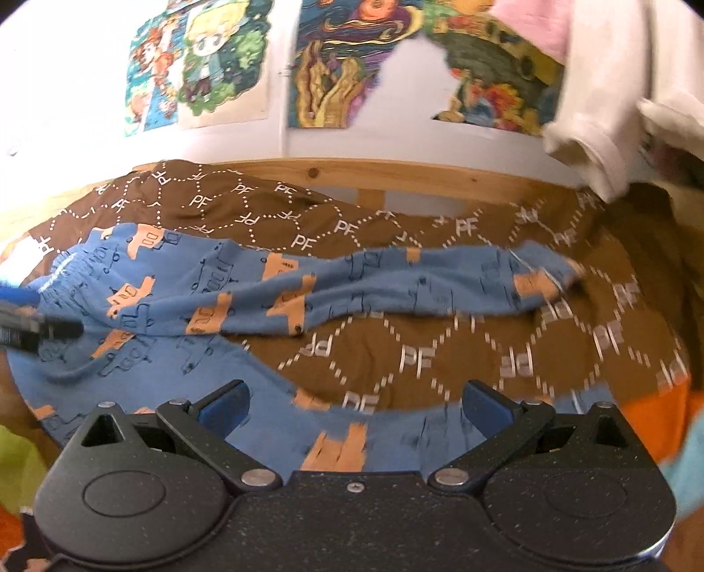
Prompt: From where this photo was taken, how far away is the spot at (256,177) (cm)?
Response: 54.9 centimeters.

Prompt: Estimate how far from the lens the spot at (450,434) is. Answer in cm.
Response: 23.3 centimeters.

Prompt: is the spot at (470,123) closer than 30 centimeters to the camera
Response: No.

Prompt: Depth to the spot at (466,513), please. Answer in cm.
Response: 4.5 centimeters.

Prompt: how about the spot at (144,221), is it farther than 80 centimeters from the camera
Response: No.

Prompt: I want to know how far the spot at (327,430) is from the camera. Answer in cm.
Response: 24.2 centimeters.

